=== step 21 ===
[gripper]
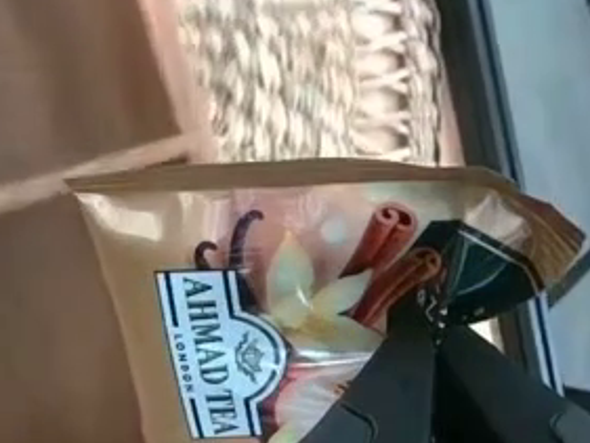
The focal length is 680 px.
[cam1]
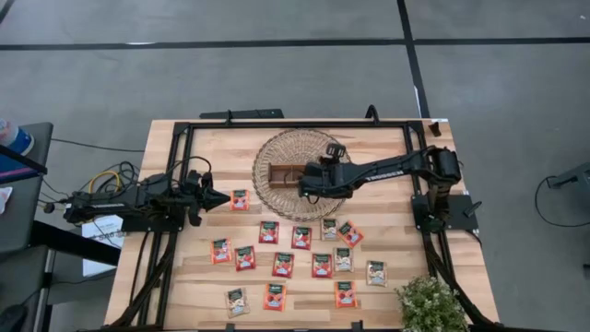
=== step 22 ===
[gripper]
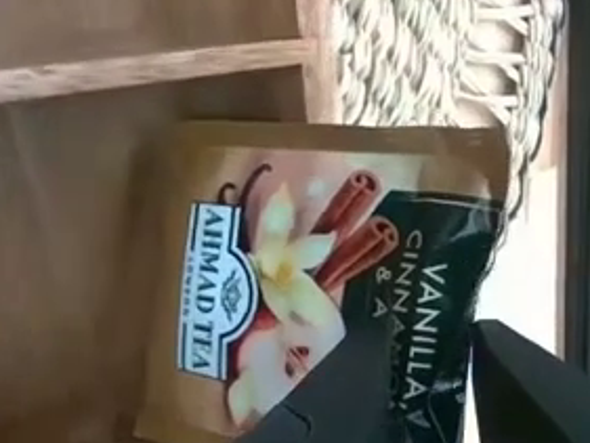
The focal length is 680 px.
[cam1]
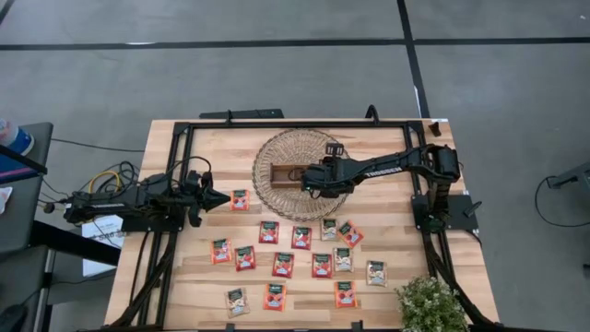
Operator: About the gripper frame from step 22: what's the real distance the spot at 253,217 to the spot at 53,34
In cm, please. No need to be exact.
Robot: 5
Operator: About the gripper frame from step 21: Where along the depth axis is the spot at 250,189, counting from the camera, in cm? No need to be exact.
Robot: 10
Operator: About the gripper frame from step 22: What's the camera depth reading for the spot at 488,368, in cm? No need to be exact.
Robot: 9
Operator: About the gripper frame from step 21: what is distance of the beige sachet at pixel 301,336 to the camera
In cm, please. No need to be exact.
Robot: 11
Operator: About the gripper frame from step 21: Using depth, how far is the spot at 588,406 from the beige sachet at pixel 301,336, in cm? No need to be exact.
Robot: 37
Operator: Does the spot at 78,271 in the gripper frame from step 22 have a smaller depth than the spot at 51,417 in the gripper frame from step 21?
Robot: Yes
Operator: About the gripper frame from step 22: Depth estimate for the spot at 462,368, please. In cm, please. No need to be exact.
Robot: 10
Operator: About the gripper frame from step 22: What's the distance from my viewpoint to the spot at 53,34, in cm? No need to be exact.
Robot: 14
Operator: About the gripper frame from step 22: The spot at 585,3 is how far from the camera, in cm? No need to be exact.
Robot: 27
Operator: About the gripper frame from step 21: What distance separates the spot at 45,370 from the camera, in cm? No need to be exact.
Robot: 18
